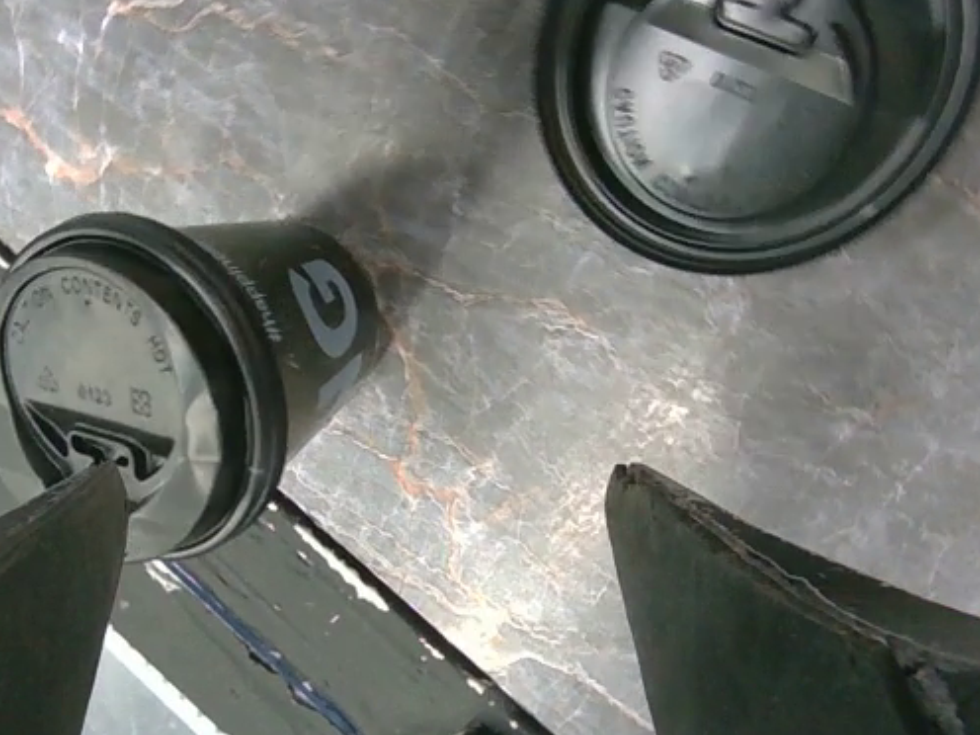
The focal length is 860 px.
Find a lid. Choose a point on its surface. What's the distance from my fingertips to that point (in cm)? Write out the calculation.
Where the fingertips would meet: pixel (364, 482), depth ≈ 15.0 cm
Lid: pixel (763, 36), depth ≈ 19.2 cm
Forward = object depth − fingertip depth = 19.2 − 15.0 = 4.2 cm
Right of the fingertips ≈ 9.0 cm
Down from the fingertips ≈ -9.6 cm
Straight-line distance = √(forward² + right² + down²) = √(4.2² + 9.0² + (-9.6)²) = 13.8 cm
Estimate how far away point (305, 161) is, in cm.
27.9
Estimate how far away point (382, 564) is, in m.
0.314
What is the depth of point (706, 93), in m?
0.203
